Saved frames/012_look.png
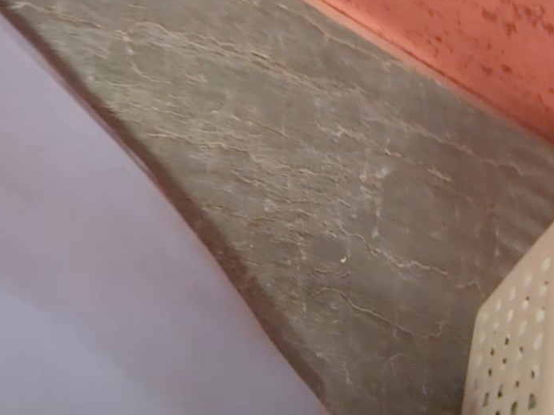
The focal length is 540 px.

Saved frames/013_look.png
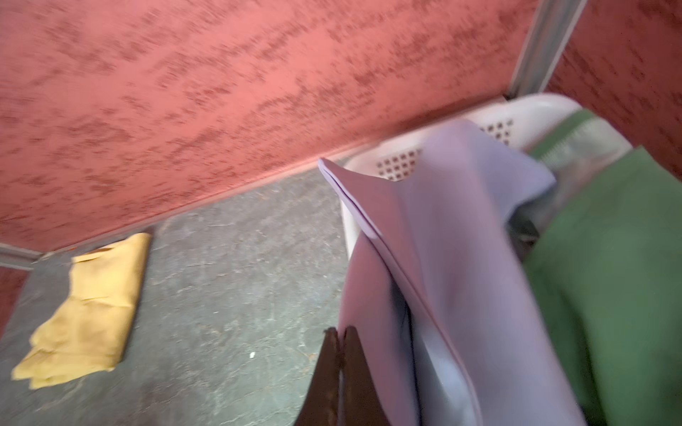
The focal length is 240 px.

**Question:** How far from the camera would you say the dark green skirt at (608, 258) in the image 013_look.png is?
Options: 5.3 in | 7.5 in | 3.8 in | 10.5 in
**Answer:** 7.5 in

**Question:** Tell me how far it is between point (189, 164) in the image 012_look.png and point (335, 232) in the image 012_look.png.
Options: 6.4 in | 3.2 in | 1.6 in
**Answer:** 3.2 in

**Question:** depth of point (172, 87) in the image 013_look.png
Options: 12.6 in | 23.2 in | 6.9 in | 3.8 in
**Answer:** 12.6 in

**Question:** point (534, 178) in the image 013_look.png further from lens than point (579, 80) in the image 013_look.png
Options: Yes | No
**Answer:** No

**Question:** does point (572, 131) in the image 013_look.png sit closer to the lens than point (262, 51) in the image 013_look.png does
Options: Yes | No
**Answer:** Yes

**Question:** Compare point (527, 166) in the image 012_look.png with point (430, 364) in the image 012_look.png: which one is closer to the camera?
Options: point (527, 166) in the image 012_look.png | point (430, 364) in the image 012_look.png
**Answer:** point (430, 364) in the image 012_look.png

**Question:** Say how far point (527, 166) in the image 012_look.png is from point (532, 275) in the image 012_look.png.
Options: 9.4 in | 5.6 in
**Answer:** 5.6 in

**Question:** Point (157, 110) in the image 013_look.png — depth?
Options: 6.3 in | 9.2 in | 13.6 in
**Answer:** 13.6 in

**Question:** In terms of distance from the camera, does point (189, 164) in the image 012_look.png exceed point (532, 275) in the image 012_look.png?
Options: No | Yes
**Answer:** Yes

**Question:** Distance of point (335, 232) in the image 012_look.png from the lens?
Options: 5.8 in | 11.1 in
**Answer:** 11.1 in

